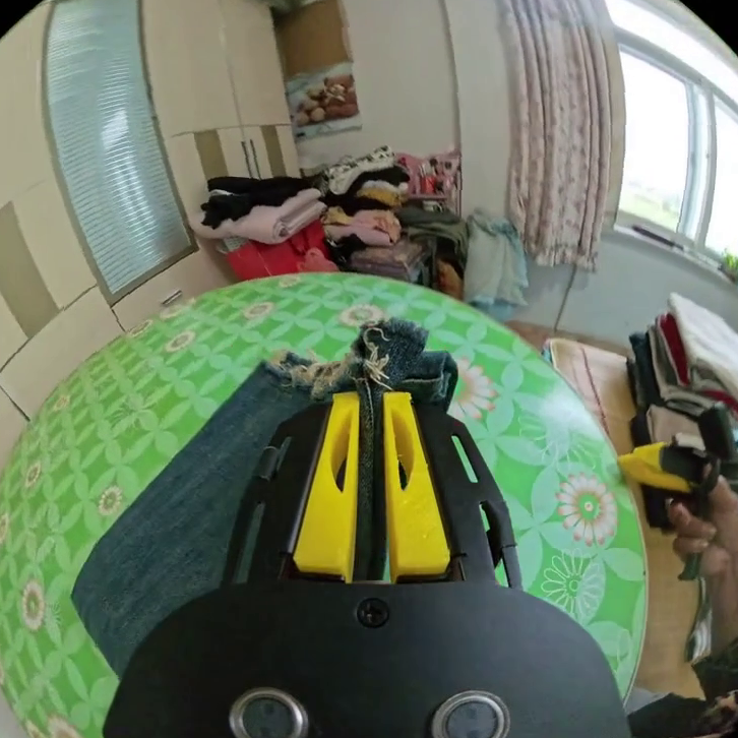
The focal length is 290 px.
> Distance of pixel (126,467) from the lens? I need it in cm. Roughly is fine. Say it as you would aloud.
thirty-one centimetres
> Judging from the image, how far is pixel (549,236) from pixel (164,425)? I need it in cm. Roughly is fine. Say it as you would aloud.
one hundred eighty-six centimetres
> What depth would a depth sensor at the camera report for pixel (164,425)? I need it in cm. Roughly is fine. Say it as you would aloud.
thirty-seven centimetres
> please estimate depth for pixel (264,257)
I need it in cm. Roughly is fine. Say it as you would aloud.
one hundred twelve centimetres
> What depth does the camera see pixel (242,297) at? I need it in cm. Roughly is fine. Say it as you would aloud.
sixty-nine centimetres
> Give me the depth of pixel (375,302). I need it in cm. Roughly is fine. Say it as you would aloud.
fifty-nine centimetres
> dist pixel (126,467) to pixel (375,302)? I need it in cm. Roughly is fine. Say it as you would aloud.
fifty-four centimetres
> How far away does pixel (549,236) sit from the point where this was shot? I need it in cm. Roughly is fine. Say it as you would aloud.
one hundred thirty-four centimetres
